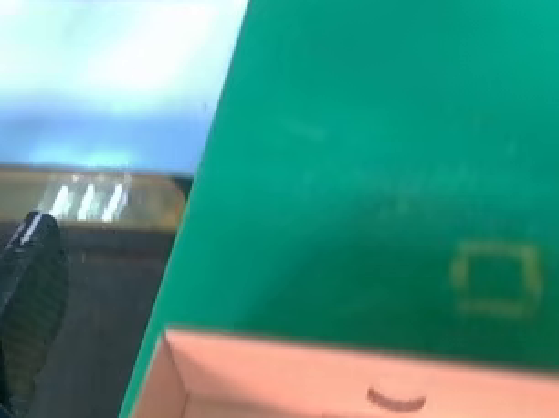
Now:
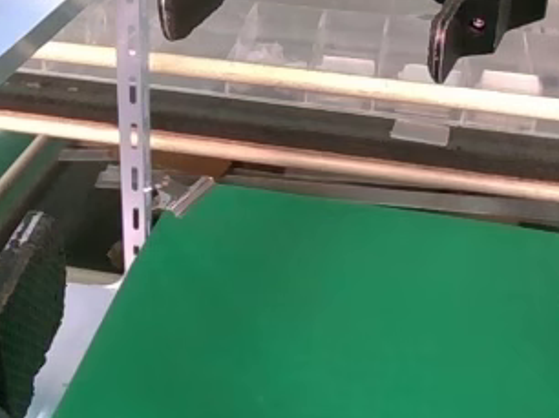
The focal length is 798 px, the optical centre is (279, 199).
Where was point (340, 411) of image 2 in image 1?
out of view
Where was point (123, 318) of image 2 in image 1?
out of view
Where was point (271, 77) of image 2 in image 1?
out of view
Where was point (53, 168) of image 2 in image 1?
out of view
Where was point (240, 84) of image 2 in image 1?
out of view
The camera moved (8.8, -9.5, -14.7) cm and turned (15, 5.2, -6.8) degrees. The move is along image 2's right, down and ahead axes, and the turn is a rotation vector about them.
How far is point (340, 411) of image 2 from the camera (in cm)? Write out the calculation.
In image 1: out of view, so can't triangulate
Estimated depth ≈ 59.0 cm
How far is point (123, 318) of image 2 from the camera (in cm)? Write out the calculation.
In image 1: out of view, so can't triangulate
Estimated depth ≈ 66.3 cm
